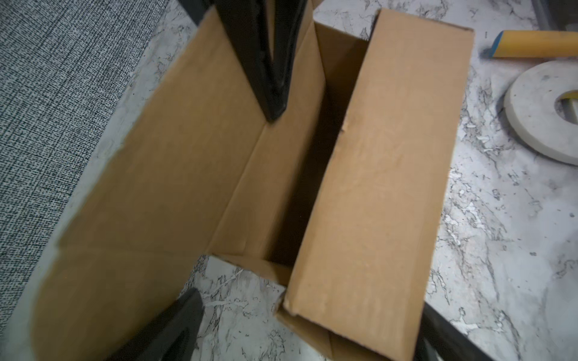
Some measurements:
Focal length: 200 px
Input: How far must I push the gripper forward so the fingertips line up with the white tape roll (inches)? Roughly is fine.
Output: The approach-axis offset between the TCP and the white tape roll is 6 inches.
Input: Checking: how far is the box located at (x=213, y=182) from my camera right now (inches)? Roughly is fine.
Output: The box has a depth from the camera of 3 inches.
Input: Give the vertical distance between the gripper's pointing direction and the box in the hand-mounted camera view. Measure in inches. Roughly is fine.
Output: To line the gripper up with the box in its own frame, it must move 2 inches up.
